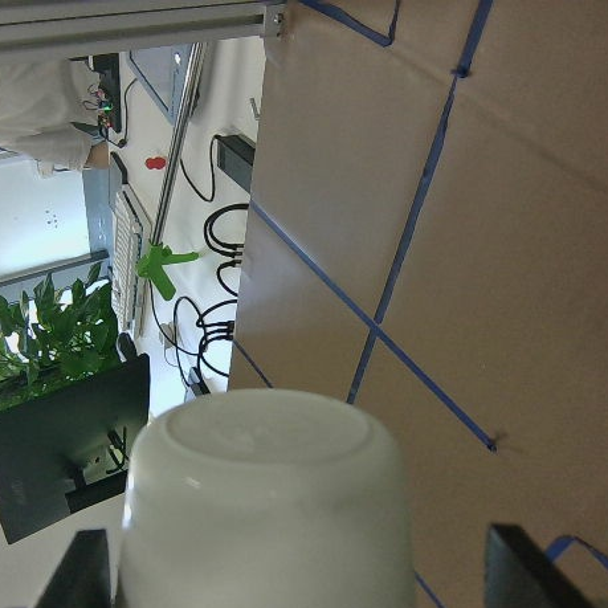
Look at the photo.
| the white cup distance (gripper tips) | 5.3 centimeters |
